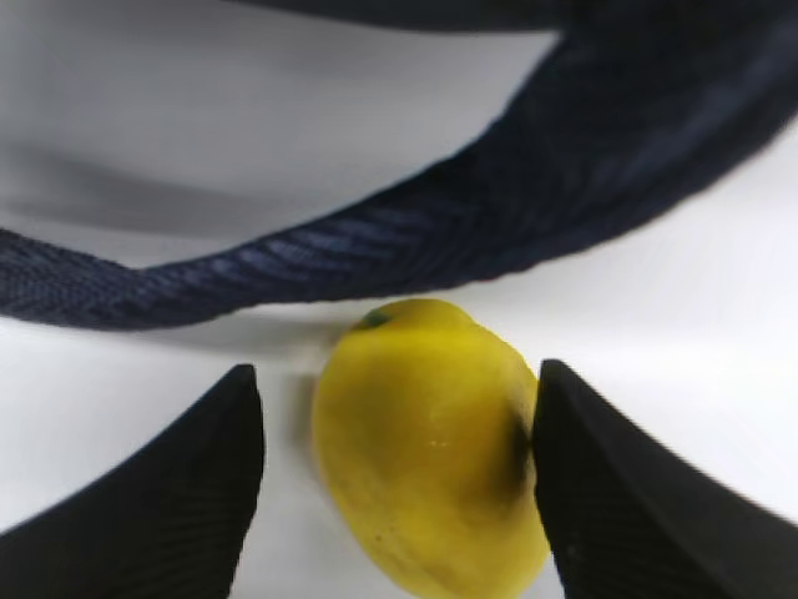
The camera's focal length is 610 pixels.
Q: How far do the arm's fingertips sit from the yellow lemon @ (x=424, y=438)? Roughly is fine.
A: 1cm.
